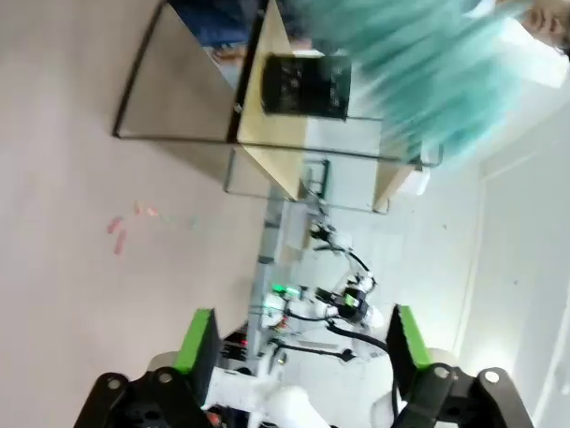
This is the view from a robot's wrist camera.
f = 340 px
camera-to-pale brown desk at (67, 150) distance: 29 cm.
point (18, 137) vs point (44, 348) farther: Point (44, 348).
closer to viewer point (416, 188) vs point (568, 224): Point (416, 188).
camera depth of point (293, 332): 280 cm.
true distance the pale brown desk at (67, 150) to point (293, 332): 274 cm.
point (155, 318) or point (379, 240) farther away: Point (379, 240).
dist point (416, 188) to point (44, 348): 60 cm.
